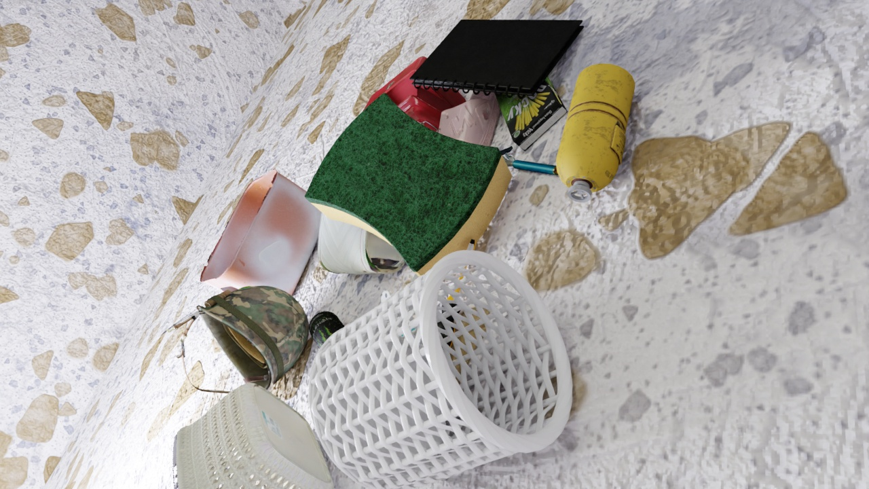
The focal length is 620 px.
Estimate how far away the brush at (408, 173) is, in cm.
88.4
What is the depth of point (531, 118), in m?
0.905
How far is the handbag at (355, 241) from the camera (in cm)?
104.9
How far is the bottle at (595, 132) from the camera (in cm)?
71.7
